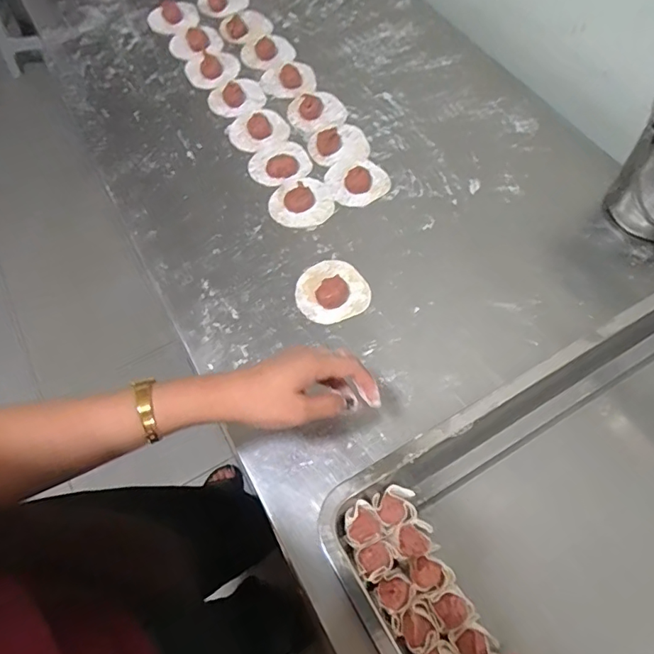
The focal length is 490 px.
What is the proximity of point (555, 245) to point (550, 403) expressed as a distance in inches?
8.29

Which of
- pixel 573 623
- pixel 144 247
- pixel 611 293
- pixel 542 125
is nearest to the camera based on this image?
pixel 573 623

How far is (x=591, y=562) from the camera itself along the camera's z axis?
0.460 m

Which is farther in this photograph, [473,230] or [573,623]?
[473,230]

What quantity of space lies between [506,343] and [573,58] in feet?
1.430

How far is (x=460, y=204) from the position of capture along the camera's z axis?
2.079 feet

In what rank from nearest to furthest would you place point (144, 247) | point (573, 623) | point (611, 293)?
1. point (573, 623)
2. point (611, 293)
3. point (144, 247)

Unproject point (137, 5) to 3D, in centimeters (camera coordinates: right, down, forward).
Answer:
(-31.0, -52.8, 81.2)

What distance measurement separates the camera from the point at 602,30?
2.104ft

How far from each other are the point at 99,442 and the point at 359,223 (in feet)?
1.313

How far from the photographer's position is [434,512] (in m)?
0.460

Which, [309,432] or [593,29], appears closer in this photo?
[309,432]

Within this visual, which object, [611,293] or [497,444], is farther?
[611,293]

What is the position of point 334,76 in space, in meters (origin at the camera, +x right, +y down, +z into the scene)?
(0.011, -0.377, 0.747)

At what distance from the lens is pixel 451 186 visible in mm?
643

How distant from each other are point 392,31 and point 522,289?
0.489 m

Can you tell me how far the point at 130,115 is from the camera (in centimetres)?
73.7

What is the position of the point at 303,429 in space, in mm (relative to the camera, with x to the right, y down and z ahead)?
(-24, 105, 507)

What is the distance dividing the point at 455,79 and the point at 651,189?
324 millimetres

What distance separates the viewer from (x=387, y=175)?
0.654 m

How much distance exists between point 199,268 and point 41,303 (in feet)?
4.846

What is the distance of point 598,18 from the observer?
0.642 meters

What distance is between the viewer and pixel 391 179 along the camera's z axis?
2.126 feet
